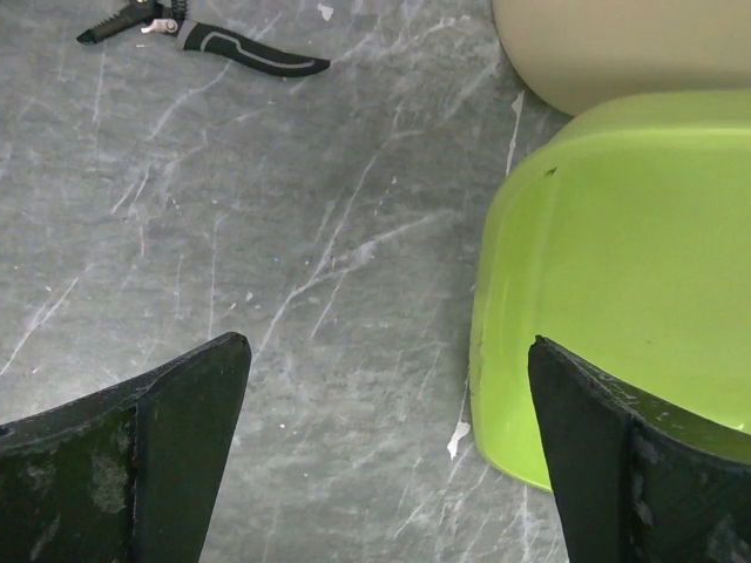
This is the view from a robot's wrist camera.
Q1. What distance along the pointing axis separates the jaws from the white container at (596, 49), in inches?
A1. 10.6 inches

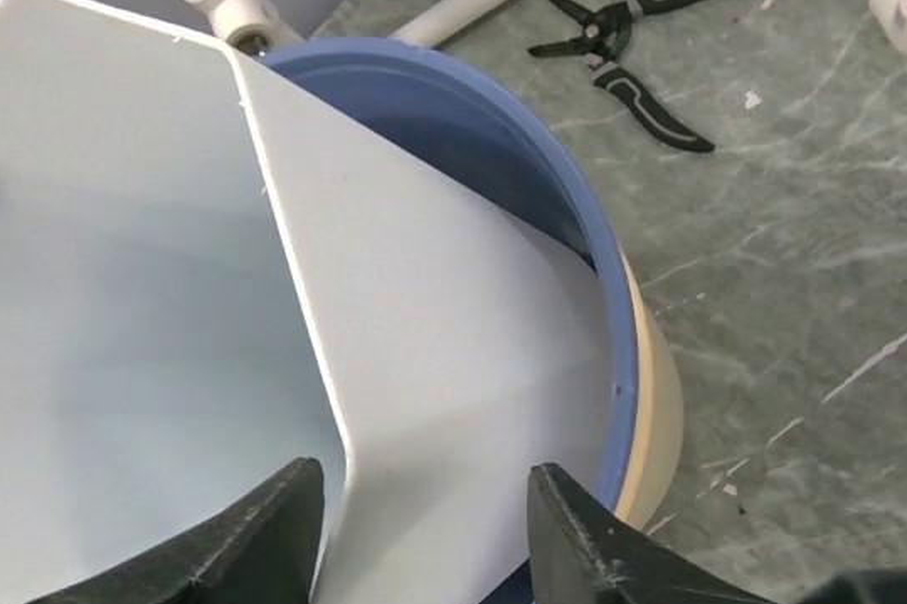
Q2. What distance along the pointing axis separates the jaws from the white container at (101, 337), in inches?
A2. 4.0 inches

